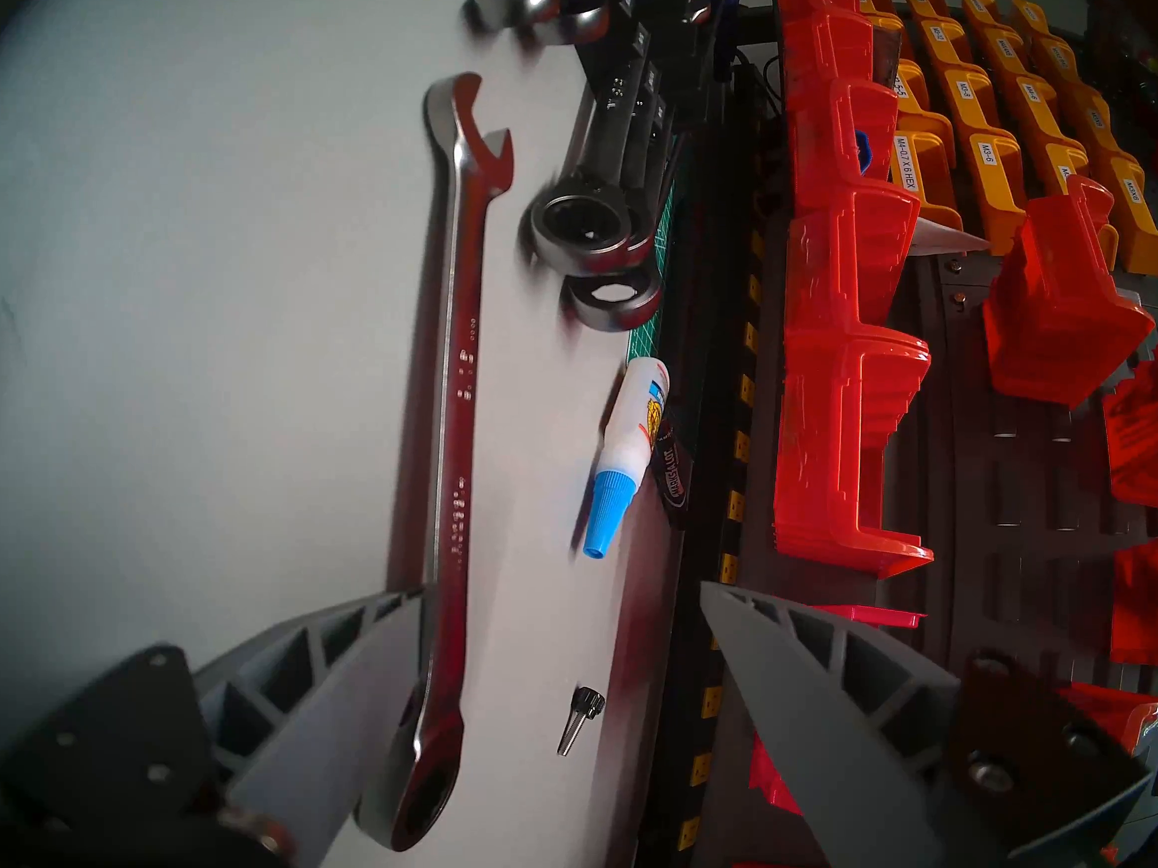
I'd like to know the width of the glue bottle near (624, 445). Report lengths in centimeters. It measures about 2.4 cm.
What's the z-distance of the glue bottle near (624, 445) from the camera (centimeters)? Close to 21.9 cm.
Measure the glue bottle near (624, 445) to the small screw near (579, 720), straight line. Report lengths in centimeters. About 13.0 cm apart.
